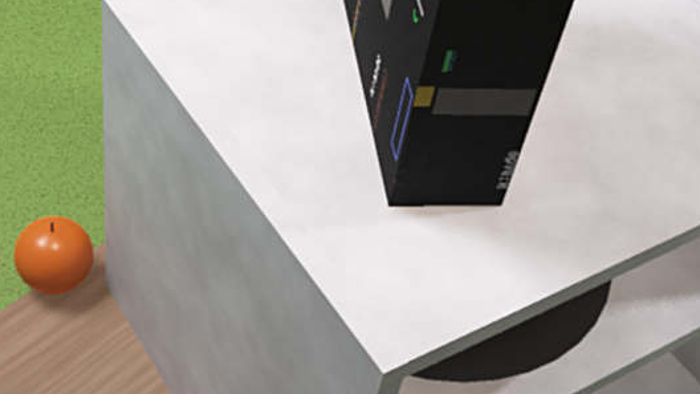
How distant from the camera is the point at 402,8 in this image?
0.55m

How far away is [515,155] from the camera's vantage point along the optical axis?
0.57 meters

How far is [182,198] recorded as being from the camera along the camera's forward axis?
662mm

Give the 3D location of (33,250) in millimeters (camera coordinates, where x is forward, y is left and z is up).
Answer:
(820, 235, -40)

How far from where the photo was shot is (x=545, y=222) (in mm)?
593

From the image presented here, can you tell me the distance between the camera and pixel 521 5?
0.50 meters

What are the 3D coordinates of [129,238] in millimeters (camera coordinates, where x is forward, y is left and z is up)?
(779, 155, -29)

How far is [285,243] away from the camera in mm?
556

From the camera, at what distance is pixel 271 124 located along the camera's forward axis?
0.61 metres

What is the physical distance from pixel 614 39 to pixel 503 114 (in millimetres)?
201

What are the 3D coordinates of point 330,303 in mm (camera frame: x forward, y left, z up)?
(534, 9, -51)

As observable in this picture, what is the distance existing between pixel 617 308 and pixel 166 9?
34.6cm

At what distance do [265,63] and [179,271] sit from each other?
0.497 ft

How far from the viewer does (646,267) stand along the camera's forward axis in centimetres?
76.6

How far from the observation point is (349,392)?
54.9 centimetres
